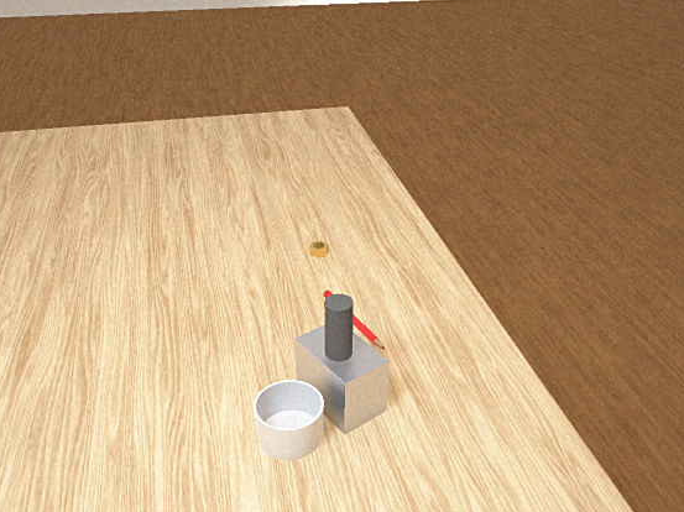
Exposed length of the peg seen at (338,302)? Approximately 4.9 cm
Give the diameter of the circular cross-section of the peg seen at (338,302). Approximately 2.2 cm
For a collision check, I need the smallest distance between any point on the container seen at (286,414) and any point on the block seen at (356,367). Approximately 0.8 cm
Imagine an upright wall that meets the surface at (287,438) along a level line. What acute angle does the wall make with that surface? Approximately 1°
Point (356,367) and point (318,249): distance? Approximately 25.3 cm
